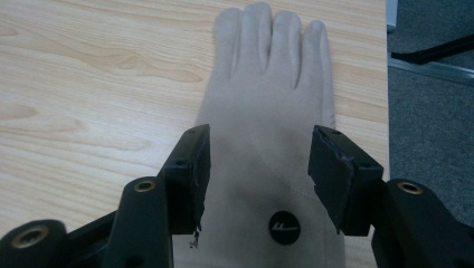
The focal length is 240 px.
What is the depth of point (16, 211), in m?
0.13
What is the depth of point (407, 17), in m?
1.15
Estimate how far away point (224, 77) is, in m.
0.16
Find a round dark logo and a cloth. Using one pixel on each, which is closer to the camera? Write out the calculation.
Round dark logo: at (283, 226), depth ≈ 11.5 cm
Cloth: at (268, 101), depth ≈ 14.7 cm
Comparison: 11.5 < 14.7
Answer: round dark logo
